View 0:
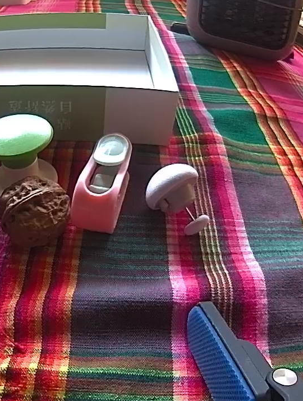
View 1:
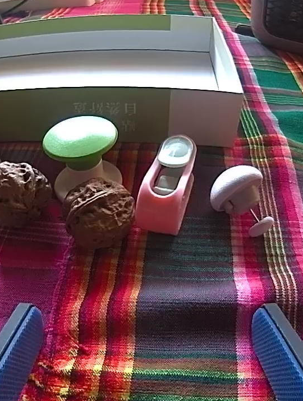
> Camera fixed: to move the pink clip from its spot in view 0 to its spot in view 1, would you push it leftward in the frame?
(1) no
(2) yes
(1) no
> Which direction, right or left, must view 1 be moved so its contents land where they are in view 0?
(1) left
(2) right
(1) left
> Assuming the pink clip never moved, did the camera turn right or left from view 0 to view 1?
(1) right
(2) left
(2) left
